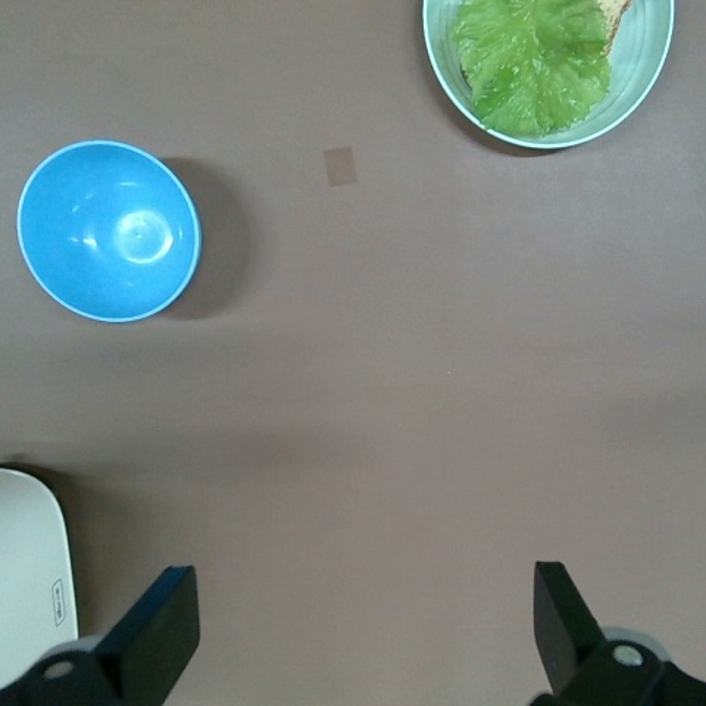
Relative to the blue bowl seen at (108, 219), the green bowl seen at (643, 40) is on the right in the image.
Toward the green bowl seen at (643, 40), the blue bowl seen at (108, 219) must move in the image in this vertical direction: up.
